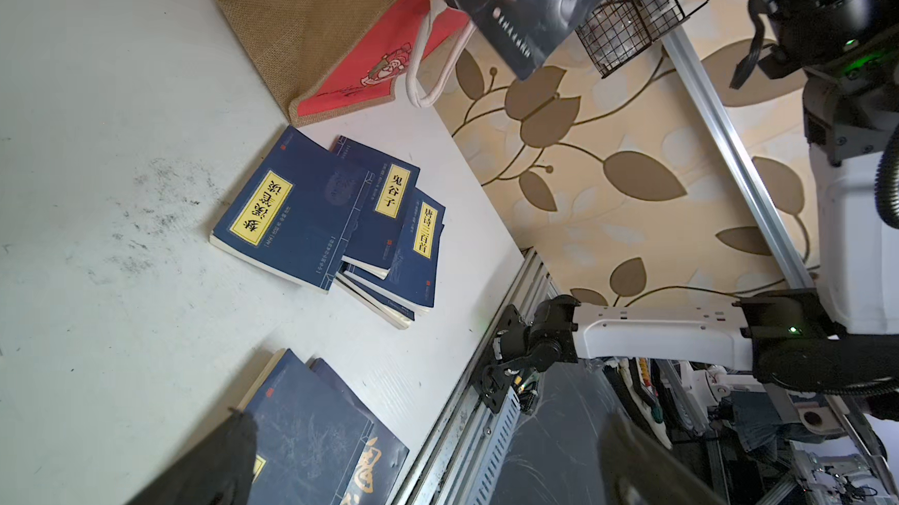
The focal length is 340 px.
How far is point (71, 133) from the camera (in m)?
0.306
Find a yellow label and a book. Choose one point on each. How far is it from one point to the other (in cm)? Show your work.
Yellow label: pixel (262, 207), depth ~ 38.3 cm
Book: pixel (286, 227), depth ~ 38.8 cm
Gap across the image ~ 3.2 cm
Depth gap = 38.8 - 38.3 = 0.5 cm
Total distance = sqrt(gap across the image**2 + depth gap**2) = sqrt(3.2**2 + 0.5**2) = 3.2 cm
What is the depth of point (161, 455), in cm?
27.2
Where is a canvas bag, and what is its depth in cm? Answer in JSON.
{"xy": [324, 6], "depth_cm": 39.6}
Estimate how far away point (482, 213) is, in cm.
72.8
